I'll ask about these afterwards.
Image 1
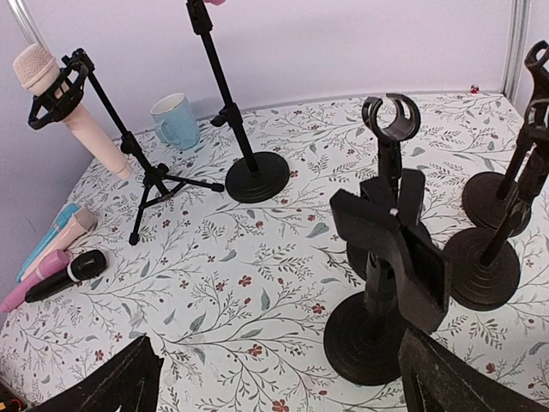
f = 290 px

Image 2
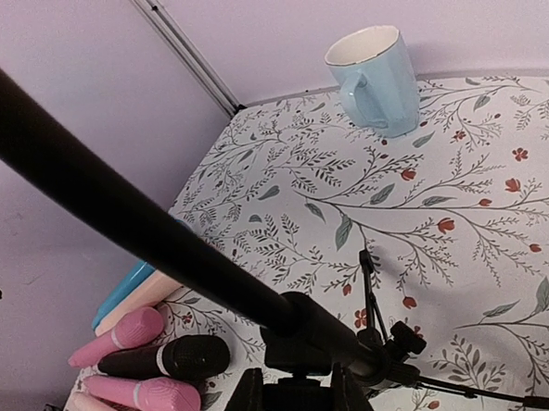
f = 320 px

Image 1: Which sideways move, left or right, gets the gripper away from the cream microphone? Right.
